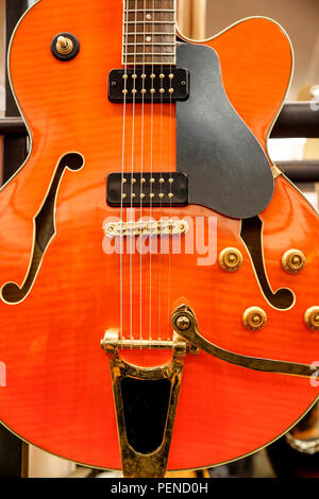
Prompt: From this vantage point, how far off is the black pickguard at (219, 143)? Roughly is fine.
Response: 52 cm

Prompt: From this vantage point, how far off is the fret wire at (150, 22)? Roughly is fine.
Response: 55 cm

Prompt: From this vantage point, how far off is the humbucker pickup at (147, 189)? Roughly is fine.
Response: 52 cm

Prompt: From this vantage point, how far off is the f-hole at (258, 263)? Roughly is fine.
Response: 51 cm

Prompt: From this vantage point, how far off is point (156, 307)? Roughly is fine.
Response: 51 cm

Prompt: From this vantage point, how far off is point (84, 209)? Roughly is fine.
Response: 53 cm

